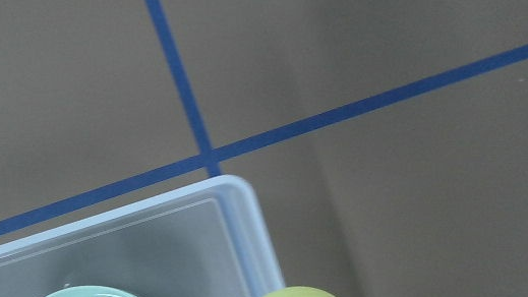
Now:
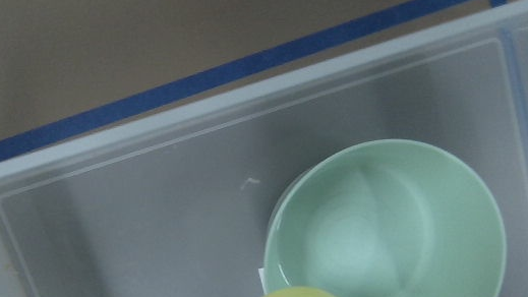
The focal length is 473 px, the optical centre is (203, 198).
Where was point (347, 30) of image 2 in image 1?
[96, 193]
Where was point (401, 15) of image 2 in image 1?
[137, 183]
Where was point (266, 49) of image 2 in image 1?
[35, 207]
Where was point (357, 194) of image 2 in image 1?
out of view
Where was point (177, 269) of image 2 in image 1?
out of view
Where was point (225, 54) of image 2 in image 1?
[5, 210]
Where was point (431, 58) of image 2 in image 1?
[163, 213]
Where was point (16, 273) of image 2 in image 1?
out of view
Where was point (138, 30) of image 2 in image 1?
out of view
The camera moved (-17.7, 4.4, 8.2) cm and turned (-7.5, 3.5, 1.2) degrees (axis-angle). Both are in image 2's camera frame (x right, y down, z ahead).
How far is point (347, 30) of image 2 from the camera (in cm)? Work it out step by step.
In image 1: (96, 193)
Lens distortion: small
Corrected for the turn = (96, 193) rotated by (7.5, -3.5, -1.2) degrees = (63, 133)
Disparity in x = 63 - 347 = -284 px
Pixels from centre = 63 - 203 = -140 px
Depth = (focal length * move right - pixels from centre * move ahead) / disparity = (473 * (-17.7) - (-140) * 8.2) / (-284) = (-8372.1 - (-1148)) / (-284) = -7224.1 / (-284) = 25.4 cm
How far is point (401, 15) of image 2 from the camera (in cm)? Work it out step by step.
In image 1: (137, 183)
Lens distortion: small
Corrected for the turn = (137, 183) rotated by (7.5, -3.5, -1.2) degrees = (105, 122)
Disparity in x = 105 - 401 = -296 px
Pixels from centre = 105 - 203 = -98 px
Depth = (focal length * move right - pixels from centre * move ahead) / disparity = (473 * (-17.7) - (-98) * 8.2) / (-296) = (-8372.1 - (-803.6)) / (-296) = -7568.5 / (-296) = 25.6 cm
